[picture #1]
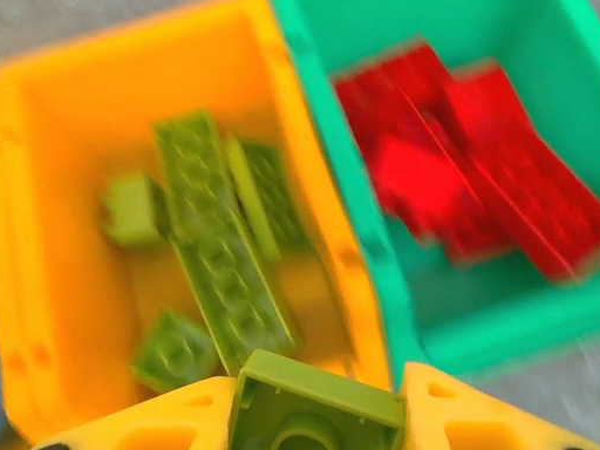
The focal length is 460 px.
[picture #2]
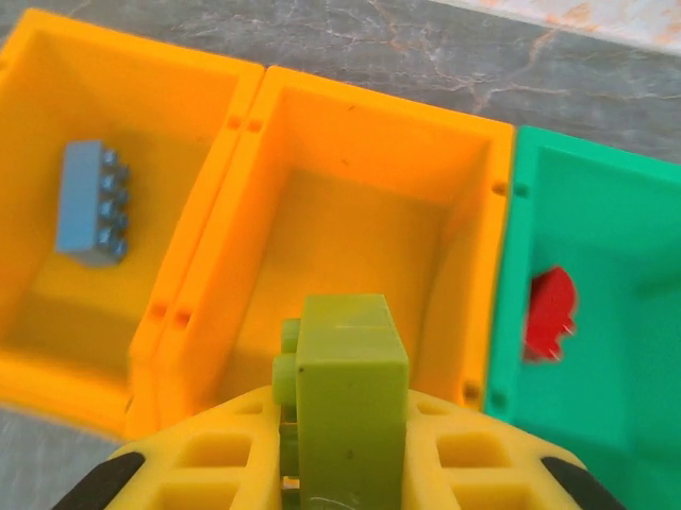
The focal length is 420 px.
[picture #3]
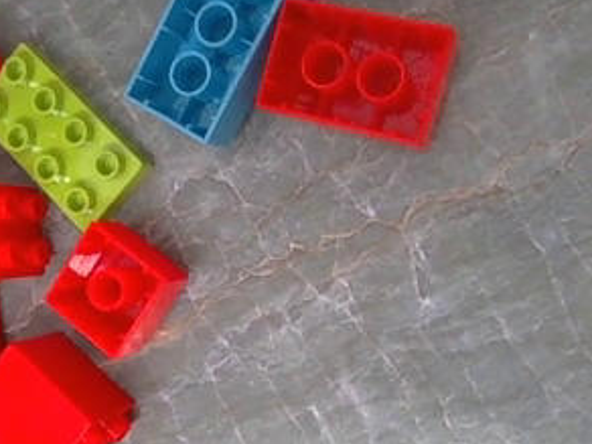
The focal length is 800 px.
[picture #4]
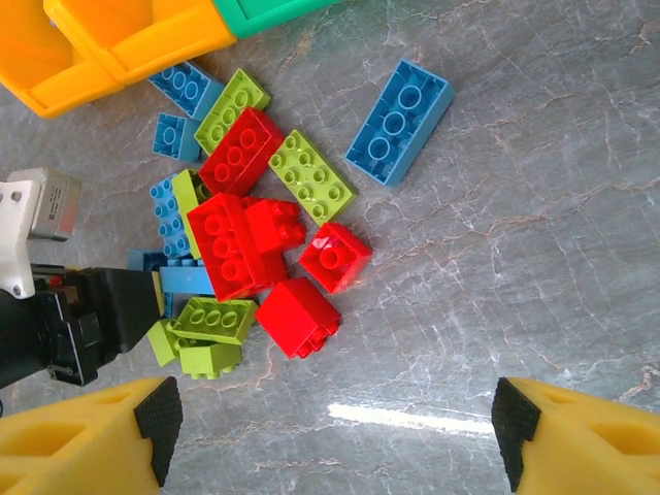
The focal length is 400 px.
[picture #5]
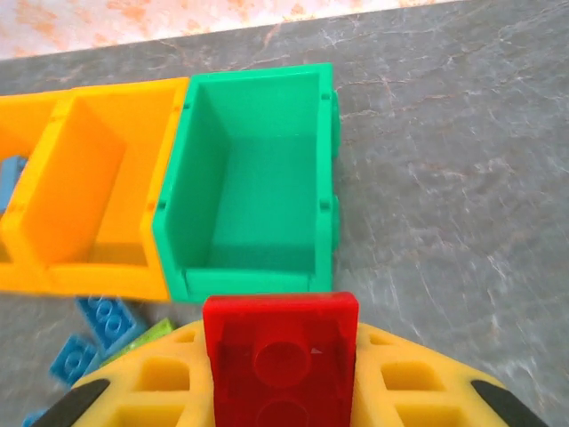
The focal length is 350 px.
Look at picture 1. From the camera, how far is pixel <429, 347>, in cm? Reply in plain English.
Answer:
Close to 18.0 cm.
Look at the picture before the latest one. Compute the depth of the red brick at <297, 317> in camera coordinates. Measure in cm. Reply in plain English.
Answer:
Maybe 24.8 cm.
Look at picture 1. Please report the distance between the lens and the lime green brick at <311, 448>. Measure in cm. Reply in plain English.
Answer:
That's 8.1 cm.
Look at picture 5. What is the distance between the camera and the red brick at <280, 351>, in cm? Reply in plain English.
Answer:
Estimated at 6.7 cm.
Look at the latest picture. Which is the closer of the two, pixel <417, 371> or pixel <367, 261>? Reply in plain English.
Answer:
Going with pixel <417, 371>.
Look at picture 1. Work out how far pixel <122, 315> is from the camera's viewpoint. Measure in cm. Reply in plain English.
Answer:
I'd estimate 21.8 cm.
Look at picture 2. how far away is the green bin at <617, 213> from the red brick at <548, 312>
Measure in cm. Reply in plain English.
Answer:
Close to 6.5 cm.
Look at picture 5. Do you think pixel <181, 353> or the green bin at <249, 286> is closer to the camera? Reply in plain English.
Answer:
Pixel <181, 353> is closer.
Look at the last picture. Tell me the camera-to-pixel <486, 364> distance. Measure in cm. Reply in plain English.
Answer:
Its depth is about 23.2 cm.
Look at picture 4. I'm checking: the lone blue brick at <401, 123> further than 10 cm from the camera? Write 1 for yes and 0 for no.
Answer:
1
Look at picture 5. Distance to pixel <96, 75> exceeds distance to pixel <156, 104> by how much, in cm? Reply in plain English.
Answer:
Pixel <96, 75> is farther by 13.5 cm.
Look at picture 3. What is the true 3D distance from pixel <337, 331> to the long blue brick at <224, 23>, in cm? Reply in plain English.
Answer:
My estimate is 10.0 cm.
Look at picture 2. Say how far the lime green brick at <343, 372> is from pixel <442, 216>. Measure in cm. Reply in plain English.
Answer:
20.4 cm or so.
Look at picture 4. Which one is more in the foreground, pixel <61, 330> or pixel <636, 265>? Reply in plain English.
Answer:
Pixel <636, 265> is closer.
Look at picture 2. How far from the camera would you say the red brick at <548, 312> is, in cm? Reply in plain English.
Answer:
It's about 21.0 cm away.
